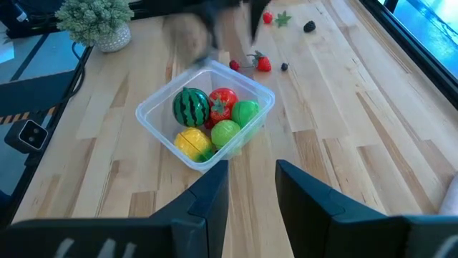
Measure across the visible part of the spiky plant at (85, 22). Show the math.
Actual span ~ 14.8 cm
Endpoints: (58, 22), (123, 22)
Span in the image = 123 - 58 = 65 px
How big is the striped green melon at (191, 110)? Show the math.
Actual span ~ 6.1 cm
Endpoints: (191, 88), (191, 126)
Span in the image = 126 - 88 = 38 px
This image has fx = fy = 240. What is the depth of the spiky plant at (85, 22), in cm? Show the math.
Depth = focal length * actual span / span in the image = 240 * 14.8 / 65 = 54.6 cm
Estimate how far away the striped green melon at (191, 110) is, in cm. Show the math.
Depth = focal length * actual span / span in the image = 240 * 6.1 / 38 = 38.5 cm
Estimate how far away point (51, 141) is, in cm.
44.7
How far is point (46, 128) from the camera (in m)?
0.467
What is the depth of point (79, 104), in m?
0.504
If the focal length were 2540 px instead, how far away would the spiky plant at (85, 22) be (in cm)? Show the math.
Depth = focal length * actual span / span in the image = 2540 * 14.8 / 65 = 578.3 cm
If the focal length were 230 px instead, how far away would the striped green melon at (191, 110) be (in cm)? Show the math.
Depth = focal length * actual span / span in the image = 230 * 6.1 / 38 = 36.9 cm
